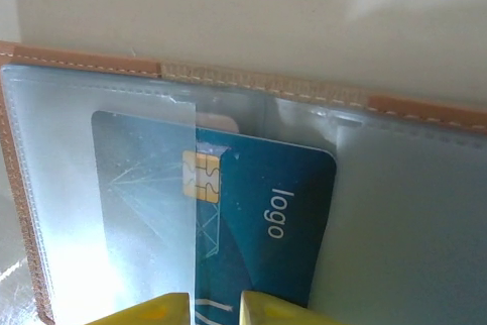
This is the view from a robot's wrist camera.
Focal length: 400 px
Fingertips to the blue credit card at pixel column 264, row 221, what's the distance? Looks like 0.027 meters.
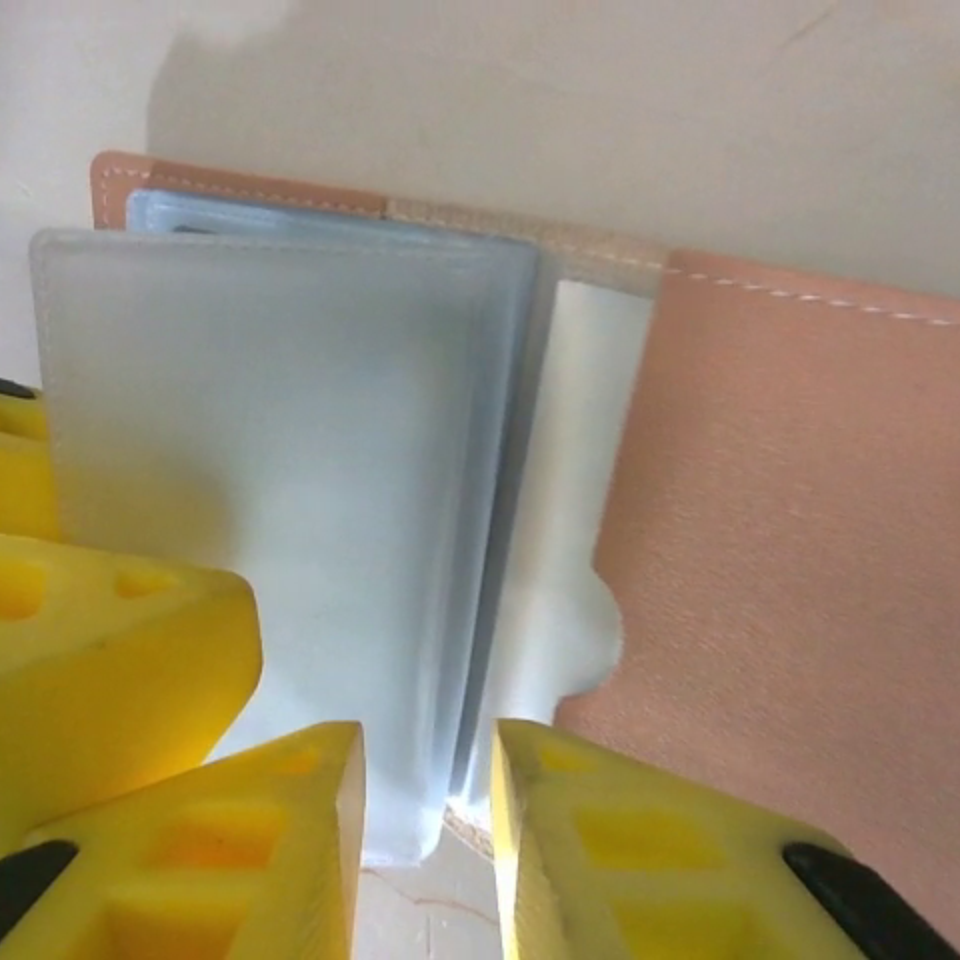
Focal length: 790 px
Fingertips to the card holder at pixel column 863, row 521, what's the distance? Looks like 0.057 meters.
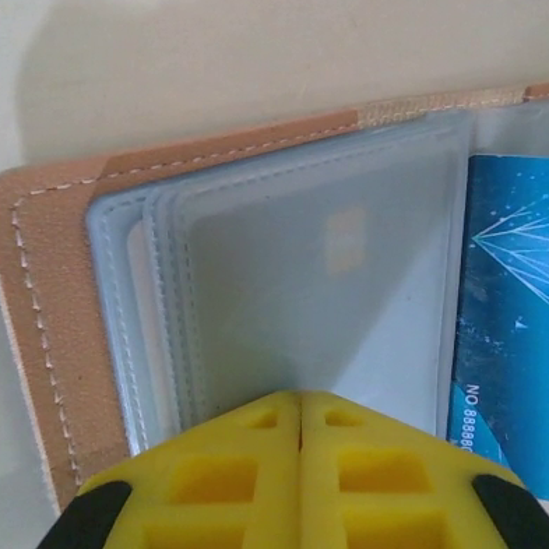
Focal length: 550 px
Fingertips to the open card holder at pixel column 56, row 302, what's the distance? Looks like 0.046 meters.
